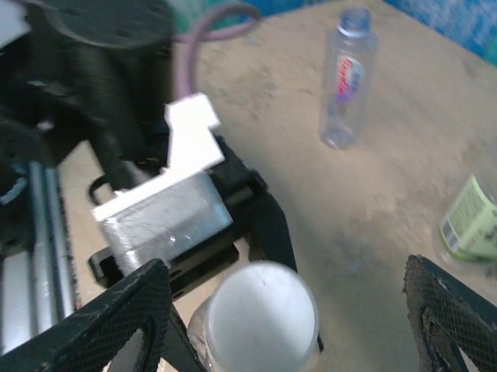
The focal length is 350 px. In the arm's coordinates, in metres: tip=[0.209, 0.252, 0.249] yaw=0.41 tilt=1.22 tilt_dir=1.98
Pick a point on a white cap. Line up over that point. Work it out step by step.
White cap: pixel (262, 312)
Spot straight below the gripper: (286, 311)
Gap right in the picture ≈ -0.009 m
Gap up in the picture ≈ 0.000 m
Picture right, in the arm's axes = (cos(yaw), sin(yaw)) = (cos(0.41), sin(0.41)) = (0.917, 0.399)
Picture up, in the arm's axes = (-sin(yaw), cos(yaw)) = (-0.399, 0.917)
Move = gap right × picture right + gap up × picture up = -0.009 × (0.917, 0.399) + 0.000 × (-0.399, 0.917) = (-0.008, -0.004) m
New position = tip + move = (0.209, 0.252) + (-0.008, -0.004) = (0.201, 0.248) m
Distance to move = √((-0.008)² + (-0.004)²) = 0.009 m
Lined up to begin with (within 0.02 m)? 0.009 < 0.02, so yes
